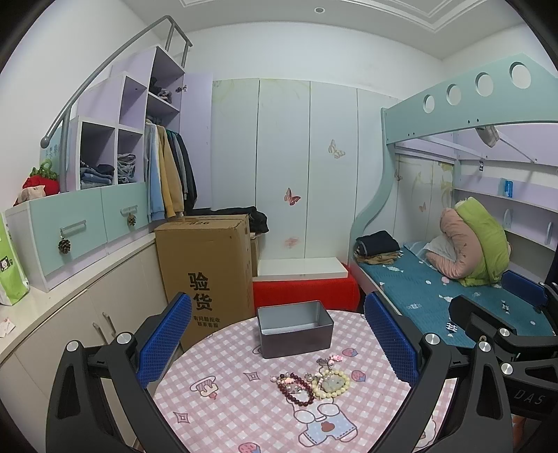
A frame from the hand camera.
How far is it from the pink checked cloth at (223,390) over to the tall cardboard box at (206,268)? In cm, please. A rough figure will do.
Looks like 75 centimeters.

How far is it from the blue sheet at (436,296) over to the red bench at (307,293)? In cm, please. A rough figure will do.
Looks like 87 centimeters.

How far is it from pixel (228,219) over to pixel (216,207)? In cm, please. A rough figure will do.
Looks like 60 centimeters.

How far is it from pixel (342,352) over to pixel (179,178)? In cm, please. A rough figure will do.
Looks like 129 centimeters.

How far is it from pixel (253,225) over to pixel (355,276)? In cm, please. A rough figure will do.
Looks like 90 centimeters.

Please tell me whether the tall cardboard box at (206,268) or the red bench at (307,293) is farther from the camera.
The farther one is the red bench.

